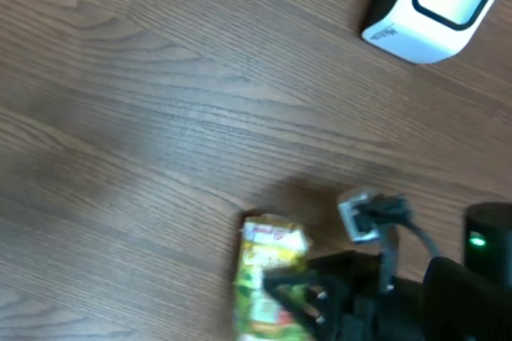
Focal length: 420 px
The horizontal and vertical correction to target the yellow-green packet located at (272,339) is 70mm right and 255mm down.
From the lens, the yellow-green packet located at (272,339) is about 371mm away.
